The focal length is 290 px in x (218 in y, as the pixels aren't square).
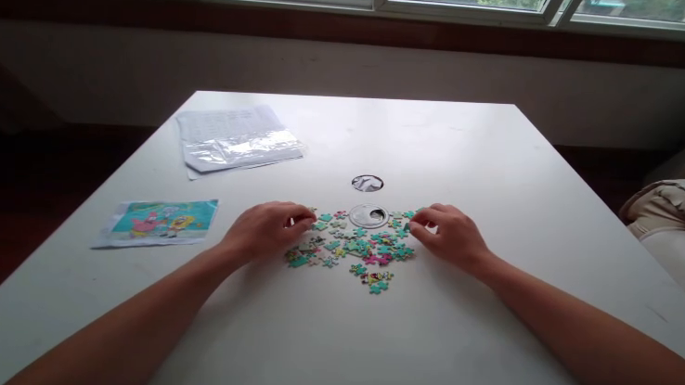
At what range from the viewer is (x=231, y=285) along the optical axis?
0.39 meters

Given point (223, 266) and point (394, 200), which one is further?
point (394, 200)

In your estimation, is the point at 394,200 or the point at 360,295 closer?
the point at 360,295

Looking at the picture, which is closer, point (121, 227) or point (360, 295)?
point (360, 295)

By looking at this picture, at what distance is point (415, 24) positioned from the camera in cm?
123.2

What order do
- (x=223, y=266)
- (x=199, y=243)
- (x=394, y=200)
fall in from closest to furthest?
(x=223, y=266), (x=199, y=243), (x=394, y=200)

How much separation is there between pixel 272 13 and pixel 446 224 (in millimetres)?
1417

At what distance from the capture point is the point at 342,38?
1.33 metres

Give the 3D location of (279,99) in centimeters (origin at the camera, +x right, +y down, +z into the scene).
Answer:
(-16.6, -33.6, 84.3)

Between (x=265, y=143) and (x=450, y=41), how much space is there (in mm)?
1168

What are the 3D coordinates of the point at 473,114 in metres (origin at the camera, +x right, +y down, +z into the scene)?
(0.365, -0.286, 0.773)

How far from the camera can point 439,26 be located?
122.0cm

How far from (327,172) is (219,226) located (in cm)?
22.9

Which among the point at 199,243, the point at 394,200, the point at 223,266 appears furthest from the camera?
the point at 394,200

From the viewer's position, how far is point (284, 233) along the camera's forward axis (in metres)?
0.40

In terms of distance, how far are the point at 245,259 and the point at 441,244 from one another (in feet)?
0.81

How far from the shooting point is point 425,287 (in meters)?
0.37

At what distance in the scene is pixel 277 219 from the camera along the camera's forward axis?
388mm

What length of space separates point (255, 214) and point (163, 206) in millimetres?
226

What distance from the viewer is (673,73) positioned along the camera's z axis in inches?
50.64

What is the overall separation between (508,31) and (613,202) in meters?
1.44

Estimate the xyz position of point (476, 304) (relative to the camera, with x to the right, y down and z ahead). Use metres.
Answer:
(0.170, 0.188, 0.339)

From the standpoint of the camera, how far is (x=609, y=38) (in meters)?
1.19
